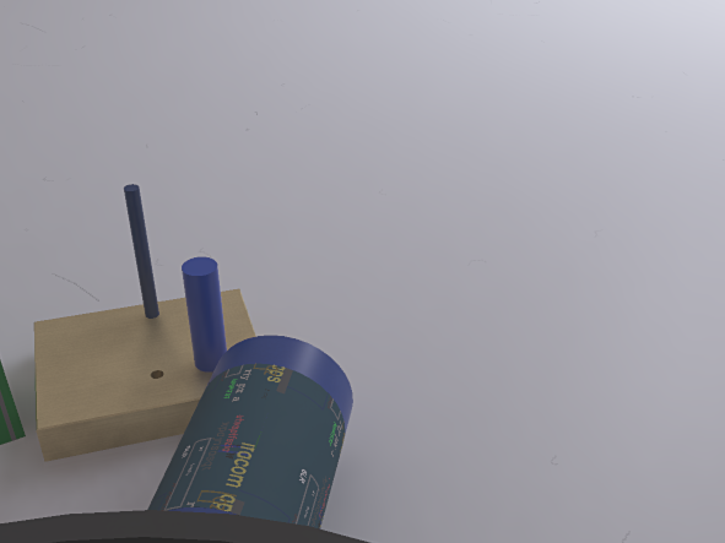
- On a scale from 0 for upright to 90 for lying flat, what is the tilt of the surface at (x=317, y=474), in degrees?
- 25 degrees
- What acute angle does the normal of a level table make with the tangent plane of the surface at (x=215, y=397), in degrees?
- 56 degrees
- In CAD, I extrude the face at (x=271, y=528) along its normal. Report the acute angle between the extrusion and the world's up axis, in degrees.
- 0 degrees
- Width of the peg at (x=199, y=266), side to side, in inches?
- 0.5 inches
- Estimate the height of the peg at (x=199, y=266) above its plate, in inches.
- 1.6 inches
